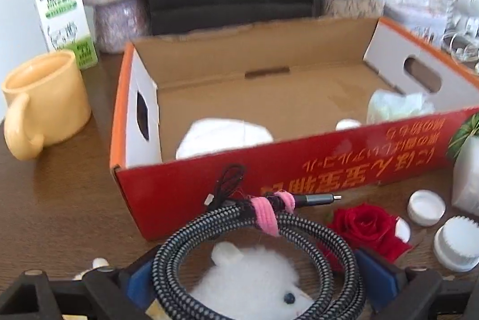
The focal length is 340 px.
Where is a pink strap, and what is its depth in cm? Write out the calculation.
Pixel: (266, 220)
Endpoints: (259, 197), (270, 234)
Apparent span = √((270 − 259)² + (234 − 197)²) = 39 px
Physical span ≈ 1.9 cm
Depth = focal length × physical span ÷ apparent span = 340 × 1.9 ÷ 39 = 16.6 cm
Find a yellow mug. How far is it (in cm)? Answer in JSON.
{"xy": [46, 95], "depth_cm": 28.6}
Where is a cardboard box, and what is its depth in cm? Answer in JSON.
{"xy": [294, 77], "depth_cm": 41.1}
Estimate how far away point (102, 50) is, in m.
0.508
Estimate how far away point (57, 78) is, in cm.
29.1
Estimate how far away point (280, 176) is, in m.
0.221
